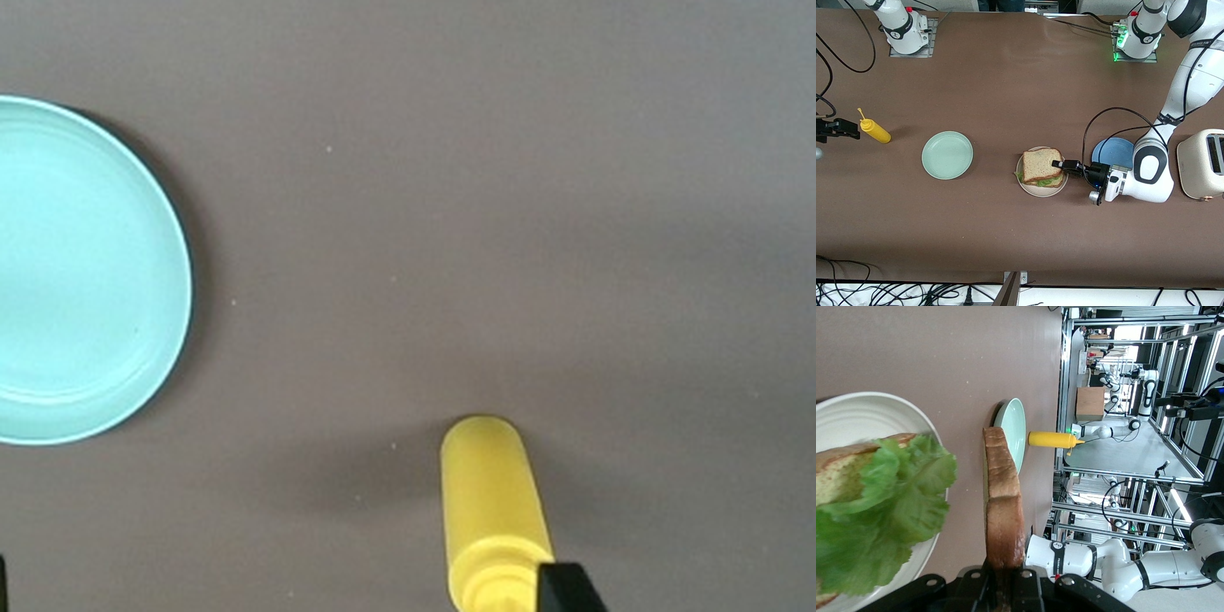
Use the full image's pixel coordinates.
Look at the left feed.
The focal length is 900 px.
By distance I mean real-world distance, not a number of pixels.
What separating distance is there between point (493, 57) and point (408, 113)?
5.3 cm

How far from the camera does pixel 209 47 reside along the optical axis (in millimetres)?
462

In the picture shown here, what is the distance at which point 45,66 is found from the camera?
465 millimetres

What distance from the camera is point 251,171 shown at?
0.481 meters

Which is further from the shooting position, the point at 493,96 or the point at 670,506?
the point at 670,506

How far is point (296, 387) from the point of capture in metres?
0.519

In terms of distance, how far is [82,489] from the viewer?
541 mm

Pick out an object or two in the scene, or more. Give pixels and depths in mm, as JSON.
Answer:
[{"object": "mustard bottle", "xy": [492, 524], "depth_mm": 383}]

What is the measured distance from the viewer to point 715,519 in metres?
0.540

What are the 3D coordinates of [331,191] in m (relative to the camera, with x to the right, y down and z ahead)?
(-0.042, -0.062, 0.485)

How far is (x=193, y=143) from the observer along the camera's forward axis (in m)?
0.477

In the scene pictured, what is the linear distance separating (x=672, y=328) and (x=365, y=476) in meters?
0.193

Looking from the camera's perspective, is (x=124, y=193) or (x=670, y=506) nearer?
(x=124, y=193)

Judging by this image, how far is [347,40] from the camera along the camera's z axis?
0.461m

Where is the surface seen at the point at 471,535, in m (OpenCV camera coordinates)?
(0.025, 0.094, 0.378)

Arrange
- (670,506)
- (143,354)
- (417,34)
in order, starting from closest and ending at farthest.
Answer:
(417,34) → (143,354) → (670,506)

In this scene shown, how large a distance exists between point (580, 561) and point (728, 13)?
0.318 meters
